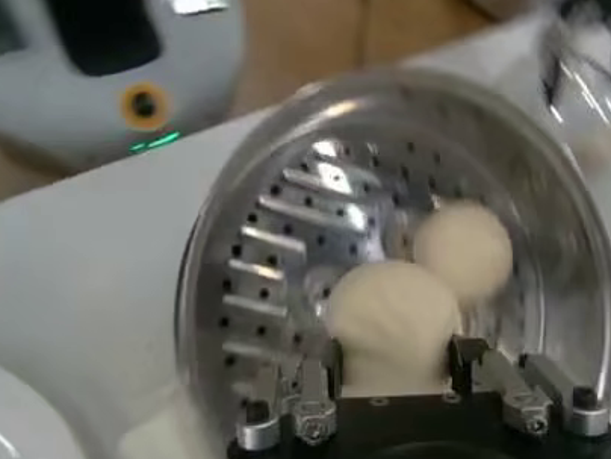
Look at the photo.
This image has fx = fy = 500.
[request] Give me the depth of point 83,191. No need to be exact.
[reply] 45 centimeters.
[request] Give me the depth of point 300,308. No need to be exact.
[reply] 34 centimeters.
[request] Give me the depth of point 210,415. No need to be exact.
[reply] 26 centimeters.
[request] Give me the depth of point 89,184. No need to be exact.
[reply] 45 centimeters.
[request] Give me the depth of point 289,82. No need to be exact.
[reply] 137 centimeters.
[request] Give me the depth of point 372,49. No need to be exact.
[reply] 146 centimeters.
